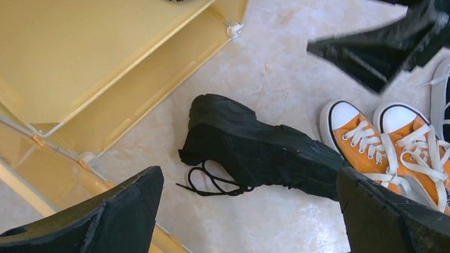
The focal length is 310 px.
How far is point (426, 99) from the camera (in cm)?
60.7
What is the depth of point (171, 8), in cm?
38.8
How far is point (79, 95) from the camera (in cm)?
33.8
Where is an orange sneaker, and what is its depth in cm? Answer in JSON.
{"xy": [426, 167], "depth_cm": 46.9}
